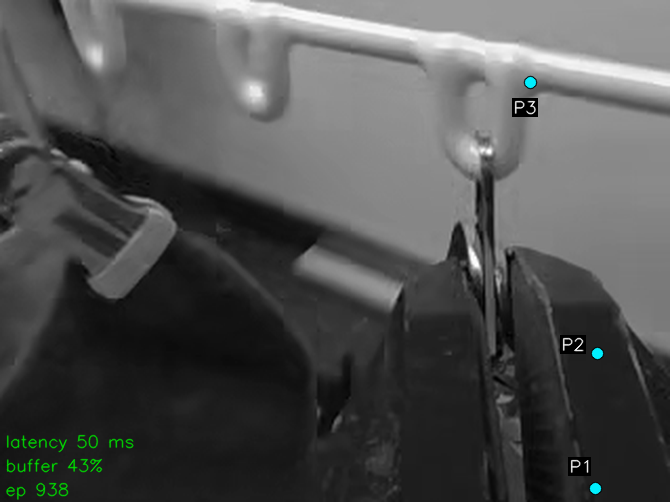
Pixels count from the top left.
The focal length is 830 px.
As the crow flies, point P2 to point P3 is forty-two millimetres.
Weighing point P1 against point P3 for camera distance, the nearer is point P1.
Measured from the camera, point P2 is seventy-five millimetres away.
